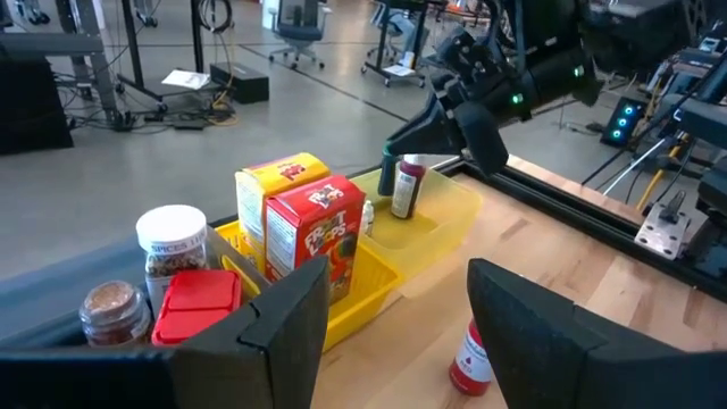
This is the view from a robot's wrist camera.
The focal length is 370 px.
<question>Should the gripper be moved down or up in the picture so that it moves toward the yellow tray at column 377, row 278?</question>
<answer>Down</answer>
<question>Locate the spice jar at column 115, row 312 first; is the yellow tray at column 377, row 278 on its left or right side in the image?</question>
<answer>Right</answer>
